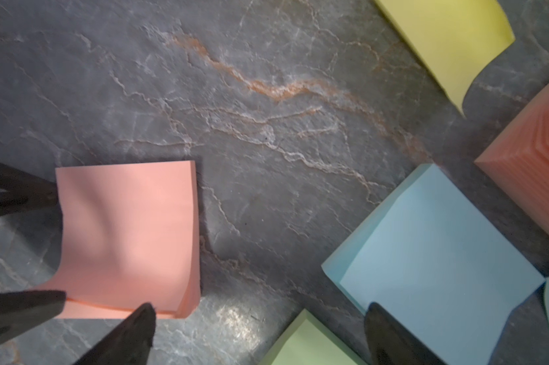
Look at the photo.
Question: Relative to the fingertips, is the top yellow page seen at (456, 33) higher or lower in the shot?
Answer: Higher

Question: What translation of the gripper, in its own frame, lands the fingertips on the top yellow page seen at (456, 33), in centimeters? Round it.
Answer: Right 10 cm, up 11 cm, forward 8 cm

